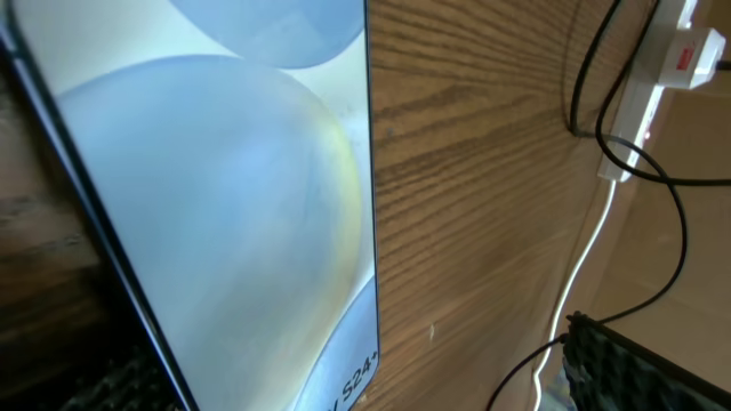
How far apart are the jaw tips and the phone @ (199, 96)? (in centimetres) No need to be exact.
7
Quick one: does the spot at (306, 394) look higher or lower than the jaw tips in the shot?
lower
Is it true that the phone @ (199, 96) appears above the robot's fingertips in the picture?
yes
